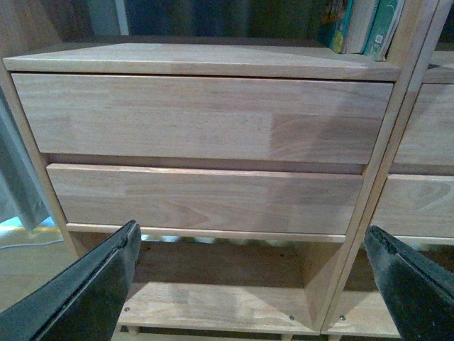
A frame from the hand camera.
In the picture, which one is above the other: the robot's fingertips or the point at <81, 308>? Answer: The robot's fingertips.
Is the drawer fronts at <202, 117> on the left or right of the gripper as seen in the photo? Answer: Left.
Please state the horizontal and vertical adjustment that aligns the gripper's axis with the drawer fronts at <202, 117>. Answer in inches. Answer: Left 1.8 inches and down 2.7 inches.
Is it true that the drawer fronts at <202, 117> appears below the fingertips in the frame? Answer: No.
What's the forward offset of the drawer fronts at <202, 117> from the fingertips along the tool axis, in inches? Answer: Around 13.1 inches.
